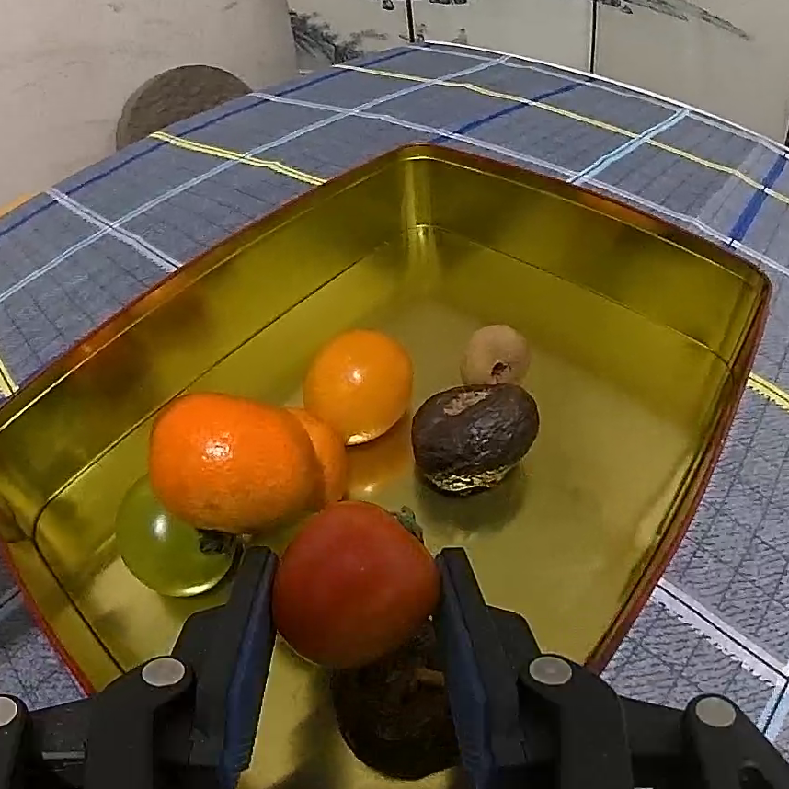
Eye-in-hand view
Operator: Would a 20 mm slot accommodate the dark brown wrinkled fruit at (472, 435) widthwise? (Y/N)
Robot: N
